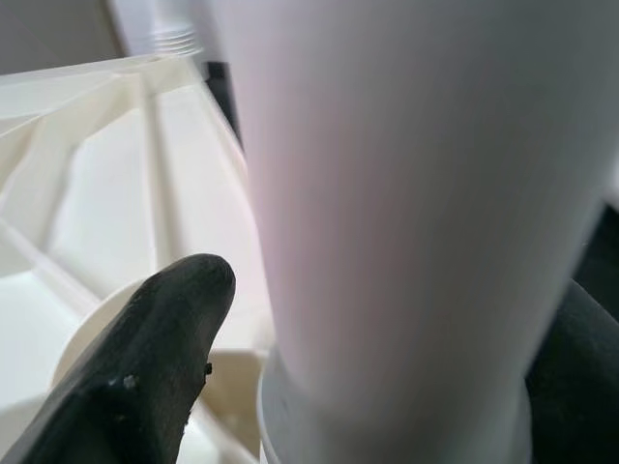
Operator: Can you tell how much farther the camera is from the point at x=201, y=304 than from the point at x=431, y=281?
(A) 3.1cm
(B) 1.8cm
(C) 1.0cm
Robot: (A) 3.1cm
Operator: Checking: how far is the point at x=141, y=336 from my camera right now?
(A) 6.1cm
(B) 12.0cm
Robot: (A) 6.1cm
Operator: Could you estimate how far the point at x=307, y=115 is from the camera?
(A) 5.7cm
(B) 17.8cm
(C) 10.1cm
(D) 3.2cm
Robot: (A) 5.7cm
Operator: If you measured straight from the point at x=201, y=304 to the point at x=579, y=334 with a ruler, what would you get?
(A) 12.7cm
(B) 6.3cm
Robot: (B) 6.3cm
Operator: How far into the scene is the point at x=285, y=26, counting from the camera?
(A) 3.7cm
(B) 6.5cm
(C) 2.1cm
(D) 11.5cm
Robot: (B) 6.5cm
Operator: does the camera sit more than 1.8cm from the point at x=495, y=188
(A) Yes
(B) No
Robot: (A) Yes
